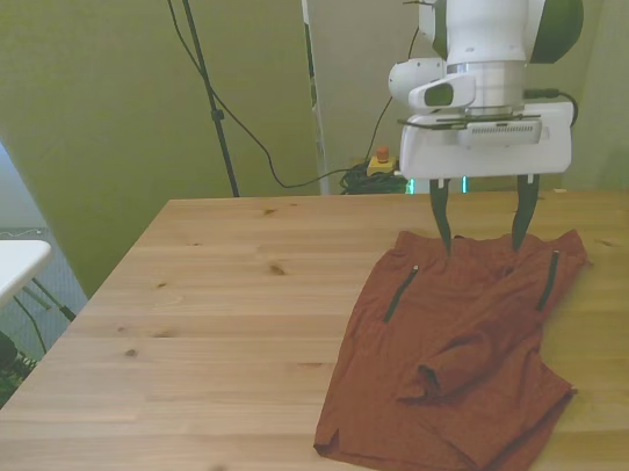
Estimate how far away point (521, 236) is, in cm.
56.6
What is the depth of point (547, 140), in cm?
52.6
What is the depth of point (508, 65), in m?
0.478
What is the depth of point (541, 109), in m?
0.516
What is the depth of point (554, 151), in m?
0.529
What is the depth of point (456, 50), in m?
0.495
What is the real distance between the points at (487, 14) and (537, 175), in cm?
19.1
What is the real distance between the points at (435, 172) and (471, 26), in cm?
15.8
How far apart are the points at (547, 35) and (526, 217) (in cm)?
21.6
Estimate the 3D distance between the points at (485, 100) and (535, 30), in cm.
13.2
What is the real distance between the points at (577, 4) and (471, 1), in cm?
15.8
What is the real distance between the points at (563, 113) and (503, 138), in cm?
7.2
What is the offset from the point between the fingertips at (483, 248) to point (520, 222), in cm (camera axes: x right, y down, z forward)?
4.0, -3.4, -2.1
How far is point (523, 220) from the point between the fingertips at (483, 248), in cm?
6.0
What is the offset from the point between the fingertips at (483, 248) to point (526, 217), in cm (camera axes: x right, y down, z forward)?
4.7, -3.9, -2.2
